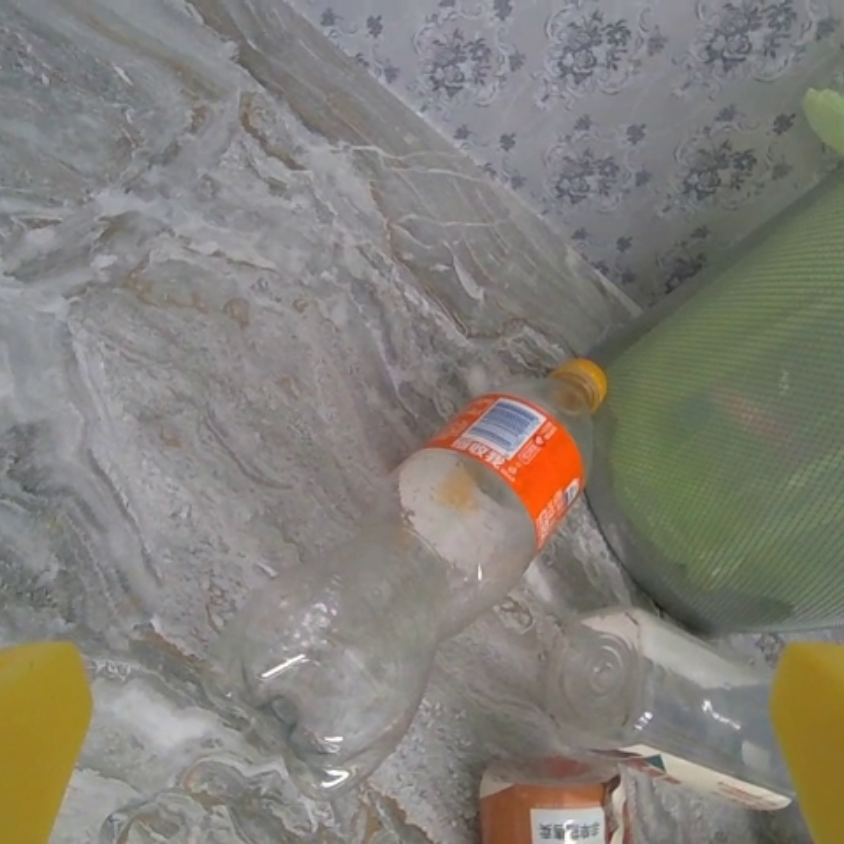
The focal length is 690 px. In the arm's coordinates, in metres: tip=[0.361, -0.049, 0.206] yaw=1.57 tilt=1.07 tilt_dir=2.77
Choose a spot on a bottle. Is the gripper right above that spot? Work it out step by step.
Bottle: at (329, 649)
Where the gripper would land: (117, 754)
Error right in the image ≈ 0.045 m
Error up in the image ≈ 0.029 m
Image right, in the arm's axes = (cos(yaw), sin(yaw)) = (cos(1.57), sin(1.57)) = (0.001, 1.000)
Image up, in the arm's axes = (-sin(yaw), cos(yaw)) = (-1.000, 0.001)
Move = error right × image right + error up × image up = 0.045 × (0.001, 1.000) + 0.029 × (-1.000, 0.001) = (-0.029, 0.045) m
Goal = tip + move = (0.361, -0.049) + (-0.029, 0.045) = (0.332, -0.004) m
Length of the move = √((-0.029)² + 0.045²) = 0.054 m
Lined up (within 0.02 m)? 0.054 ≥ 0.02, so no
